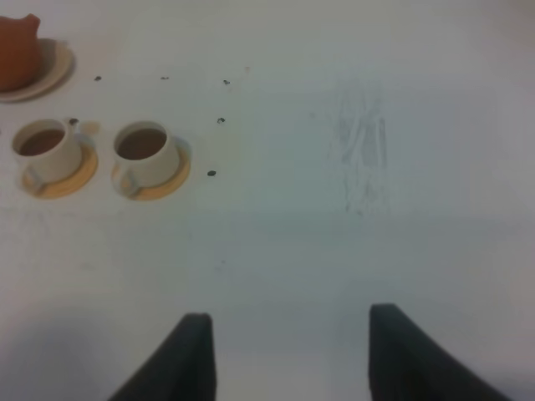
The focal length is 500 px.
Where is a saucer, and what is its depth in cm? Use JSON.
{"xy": [58, 58], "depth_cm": 59.6}
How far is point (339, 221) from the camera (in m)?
0.43
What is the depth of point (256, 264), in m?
0.41
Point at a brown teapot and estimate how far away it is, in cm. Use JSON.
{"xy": [21, 58], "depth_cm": 53.5}
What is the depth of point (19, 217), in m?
0.47
